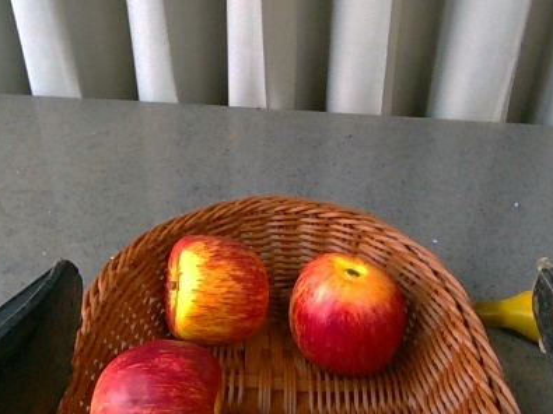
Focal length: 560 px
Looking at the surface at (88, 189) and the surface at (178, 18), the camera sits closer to the surface at (88, 189).
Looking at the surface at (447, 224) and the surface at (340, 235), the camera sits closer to the surface at (340, 235).
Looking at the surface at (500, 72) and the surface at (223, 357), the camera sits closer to the surface at (223, 357).
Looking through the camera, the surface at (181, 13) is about 64.3 cm away.
